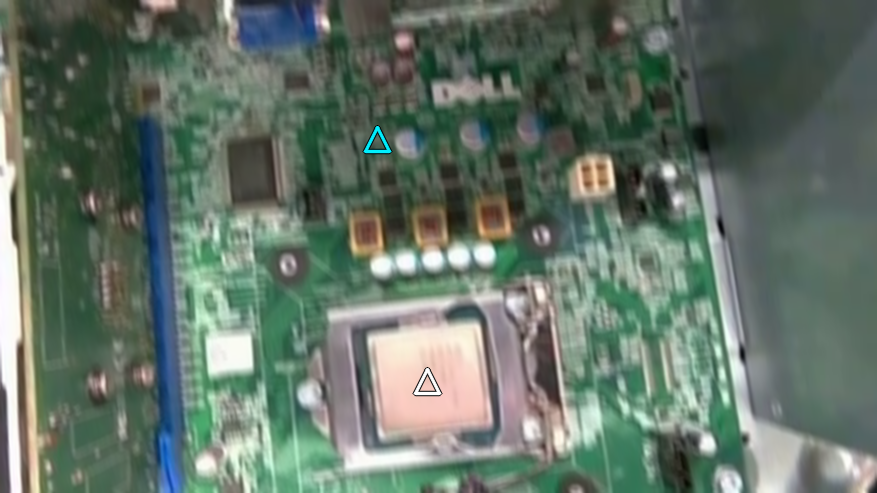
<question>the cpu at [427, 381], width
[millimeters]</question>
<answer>Approximately 33 millimeters.</answer>
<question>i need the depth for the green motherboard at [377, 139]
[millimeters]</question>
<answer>The camera is 208 millimeters from the green motherboard at [377, 139].</answer>
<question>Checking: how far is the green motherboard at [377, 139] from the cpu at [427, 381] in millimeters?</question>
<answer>Roughly 73 millimeters in a straight line.</answer>
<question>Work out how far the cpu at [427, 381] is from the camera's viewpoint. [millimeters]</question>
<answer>That's 193 millimeters.</answer>
